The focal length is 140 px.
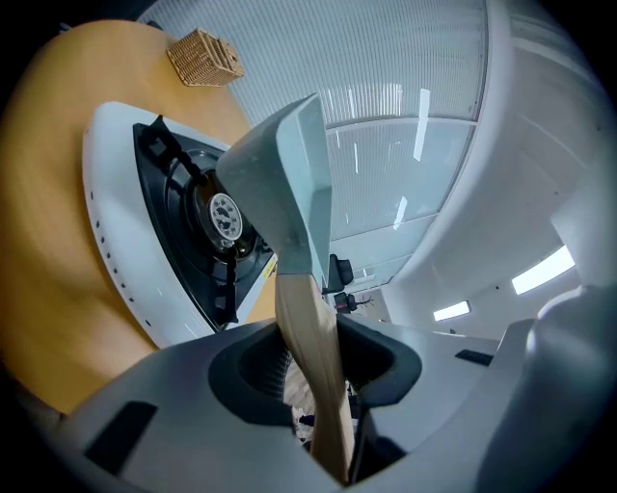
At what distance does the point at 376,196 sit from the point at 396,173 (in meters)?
0.249

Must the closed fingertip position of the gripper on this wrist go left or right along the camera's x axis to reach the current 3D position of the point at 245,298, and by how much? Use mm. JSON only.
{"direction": "left", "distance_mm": 95}

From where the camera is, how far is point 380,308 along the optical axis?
3616 mm

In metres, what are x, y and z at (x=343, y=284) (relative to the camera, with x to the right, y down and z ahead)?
(0.414, 0.482, 1.729)

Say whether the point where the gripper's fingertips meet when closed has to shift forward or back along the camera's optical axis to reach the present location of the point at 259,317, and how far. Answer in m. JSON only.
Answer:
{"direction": "forward", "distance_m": 0.215}

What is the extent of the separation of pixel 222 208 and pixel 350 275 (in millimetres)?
1712

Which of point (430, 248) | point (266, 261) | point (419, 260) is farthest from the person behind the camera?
point (419, 260)

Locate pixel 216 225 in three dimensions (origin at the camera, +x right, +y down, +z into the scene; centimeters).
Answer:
(-10.7, -2.3, 14.9)

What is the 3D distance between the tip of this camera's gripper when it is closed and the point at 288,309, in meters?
0.046

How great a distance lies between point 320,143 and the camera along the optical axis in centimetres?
17.3

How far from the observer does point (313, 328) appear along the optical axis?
0.222 ft

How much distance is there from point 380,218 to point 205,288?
1516 mm

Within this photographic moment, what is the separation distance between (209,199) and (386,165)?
111.2 cm

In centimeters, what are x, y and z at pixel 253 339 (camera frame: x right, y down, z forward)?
(-2.7, 4.5, 6.0)

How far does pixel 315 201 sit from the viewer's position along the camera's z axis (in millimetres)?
212

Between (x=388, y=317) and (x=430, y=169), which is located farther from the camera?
(x=388, y=317)

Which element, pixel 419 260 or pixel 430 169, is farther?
pixel 419 260

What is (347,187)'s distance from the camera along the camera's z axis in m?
1.026

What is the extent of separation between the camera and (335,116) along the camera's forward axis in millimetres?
617

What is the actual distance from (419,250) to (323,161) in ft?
8.762

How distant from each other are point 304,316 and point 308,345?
0.050 ft

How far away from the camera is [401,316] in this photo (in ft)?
10.925

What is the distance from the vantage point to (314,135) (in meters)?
0.164

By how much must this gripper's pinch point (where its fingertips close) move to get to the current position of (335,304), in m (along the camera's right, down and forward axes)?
(0.435, 1.001, 2.339)

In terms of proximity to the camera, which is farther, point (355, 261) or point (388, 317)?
point (388, 317)

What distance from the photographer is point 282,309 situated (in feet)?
0.240

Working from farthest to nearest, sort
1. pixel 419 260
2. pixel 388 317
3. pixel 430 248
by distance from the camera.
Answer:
pixel 388 317 → pixel 419 260 → pixel 430 248
